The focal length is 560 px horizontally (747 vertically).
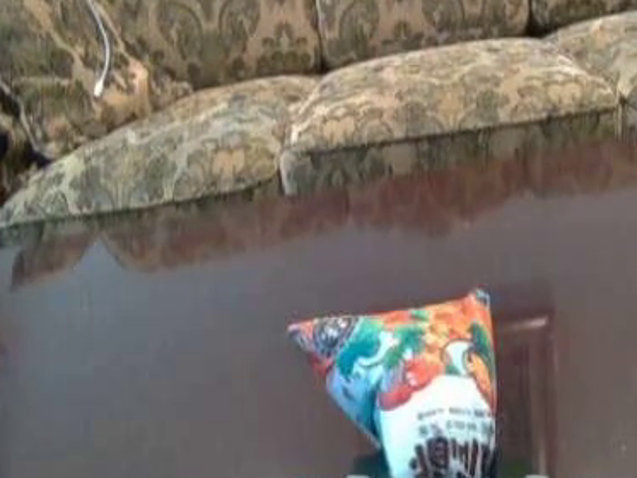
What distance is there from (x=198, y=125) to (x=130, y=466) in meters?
0.84

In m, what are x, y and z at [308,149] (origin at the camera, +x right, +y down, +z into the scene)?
(-0.014, -0.107, 0.917)

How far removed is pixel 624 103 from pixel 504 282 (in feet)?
2.15

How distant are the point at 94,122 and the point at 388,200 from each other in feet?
2.77

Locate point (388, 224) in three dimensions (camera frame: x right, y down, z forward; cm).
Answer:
(5.9, -0.9, 46.3)

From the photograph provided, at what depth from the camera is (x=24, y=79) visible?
114.6 cm

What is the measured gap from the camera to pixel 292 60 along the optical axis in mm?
1424

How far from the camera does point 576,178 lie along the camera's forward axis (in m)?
0.46

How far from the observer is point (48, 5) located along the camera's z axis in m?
1.21

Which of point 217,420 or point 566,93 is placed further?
point 566,93

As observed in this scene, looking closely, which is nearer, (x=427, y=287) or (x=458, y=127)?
(x=427, y=287)

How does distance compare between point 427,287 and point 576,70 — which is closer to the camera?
point 427,287

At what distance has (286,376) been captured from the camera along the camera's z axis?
30.9 cm

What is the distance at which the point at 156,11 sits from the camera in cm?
146.7

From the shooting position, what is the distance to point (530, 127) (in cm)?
83.1

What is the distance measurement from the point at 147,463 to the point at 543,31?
1.31 metres

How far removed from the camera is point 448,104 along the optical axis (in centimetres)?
88.5

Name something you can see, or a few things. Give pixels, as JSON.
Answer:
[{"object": "colourful wrapper", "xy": [419, 388]}]
